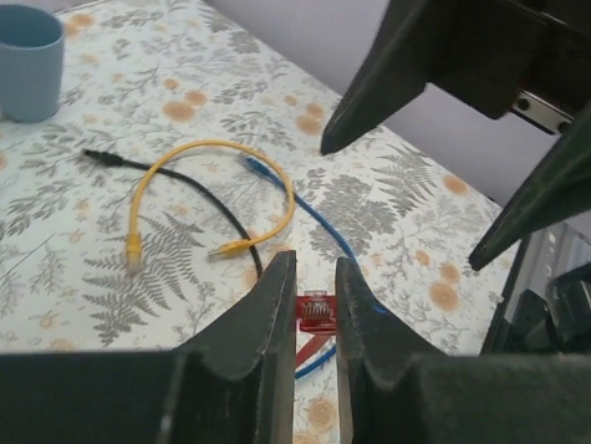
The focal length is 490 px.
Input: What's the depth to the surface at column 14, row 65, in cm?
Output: 47.4
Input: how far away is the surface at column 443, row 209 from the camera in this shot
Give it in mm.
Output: 680
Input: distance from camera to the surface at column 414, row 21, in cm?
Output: 17.7
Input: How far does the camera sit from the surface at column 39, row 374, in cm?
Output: 3.4
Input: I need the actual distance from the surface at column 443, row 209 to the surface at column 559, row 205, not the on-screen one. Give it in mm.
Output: 528
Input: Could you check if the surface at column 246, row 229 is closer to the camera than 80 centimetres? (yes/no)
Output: yes
